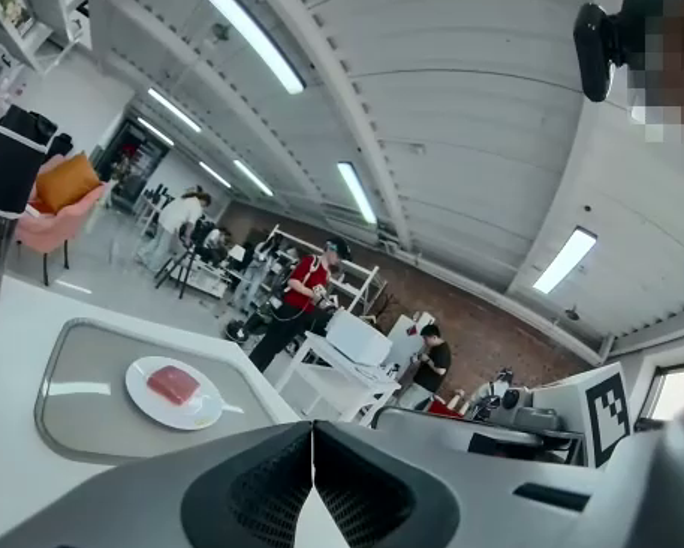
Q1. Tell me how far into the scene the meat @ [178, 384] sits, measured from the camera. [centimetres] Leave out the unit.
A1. 26.8

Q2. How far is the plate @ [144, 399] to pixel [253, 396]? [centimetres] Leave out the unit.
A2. 23.5

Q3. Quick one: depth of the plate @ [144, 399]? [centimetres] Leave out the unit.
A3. 20.8

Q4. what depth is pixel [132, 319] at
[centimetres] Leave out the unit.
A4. 34.8

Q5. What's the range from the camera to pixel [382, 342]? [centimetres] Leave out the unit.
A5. 153.8

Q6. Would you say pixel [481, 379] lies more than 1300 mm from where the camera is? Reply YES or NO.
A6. YES.

